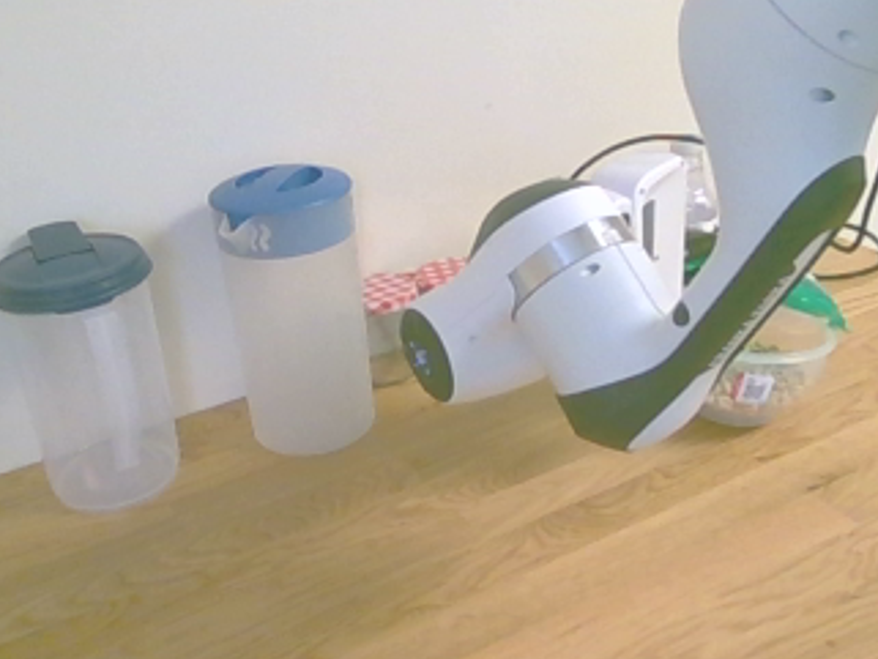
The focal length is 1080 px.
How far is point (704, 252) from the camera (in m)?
0.891
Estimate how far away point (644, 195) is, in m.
0.797
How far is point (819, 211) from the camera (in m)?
0.528
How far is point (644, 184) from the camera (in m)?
0.795
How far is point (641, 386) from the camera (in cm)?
63.4
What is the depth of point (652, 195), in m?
0.814
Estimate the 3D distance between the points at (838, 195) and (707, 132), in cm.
7.0
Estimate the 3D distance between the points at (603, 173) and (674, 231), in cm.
7.7
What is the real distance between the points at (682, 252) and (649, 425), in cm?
25.8
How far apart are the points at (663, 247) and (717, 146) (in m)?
0.308
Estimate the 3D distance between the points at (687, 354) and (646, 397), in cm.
4.1
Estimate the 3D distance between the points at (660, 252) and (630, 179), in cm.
7.3
